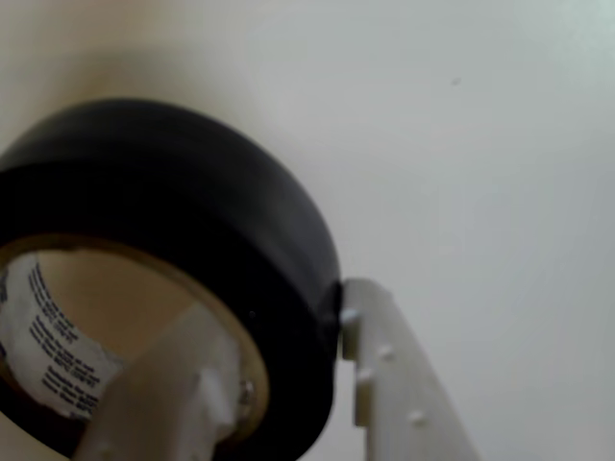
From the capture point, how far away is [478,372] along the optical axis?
0.535 ft

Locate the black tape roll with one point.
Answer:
(192, 202)
